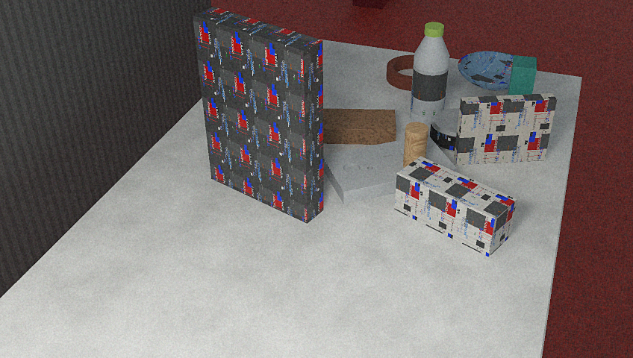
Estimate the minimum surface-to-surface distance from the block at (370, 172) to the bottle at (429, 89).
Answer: 6.5 centimeters
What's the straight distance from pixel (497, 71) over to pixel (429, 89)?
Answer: 24.0 centimeters
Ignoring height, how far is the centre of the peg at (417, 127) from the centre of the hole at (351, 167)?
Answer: 9.2 centimeters
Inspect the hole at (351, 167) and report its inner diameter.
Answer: 2.5 centimeters
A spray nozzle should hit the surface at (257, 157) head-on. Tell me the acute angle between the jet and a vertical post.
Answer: 90 degrees
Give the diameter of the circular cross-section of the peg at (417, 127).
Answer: 3.2 centimeters
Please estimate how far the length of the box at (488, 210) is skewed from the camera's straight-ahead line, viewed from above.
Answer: 47 degrees
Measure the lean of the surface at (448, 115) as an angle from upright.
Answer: 90 degrees
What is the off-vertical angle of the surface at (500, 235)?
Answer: 0 degrees
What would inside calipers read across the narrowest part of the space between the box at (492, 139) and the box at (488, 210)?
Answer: 9.6 centimeters
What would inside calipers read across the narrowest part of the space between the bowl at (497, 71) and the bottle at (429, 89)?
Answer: 8.1 centimeters
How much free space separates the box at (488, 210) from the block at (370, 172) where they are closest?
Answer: 0.9 centimeters
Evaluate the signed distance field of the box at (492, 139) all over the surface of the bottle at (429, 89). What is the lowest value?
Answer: 10.3 centimeters
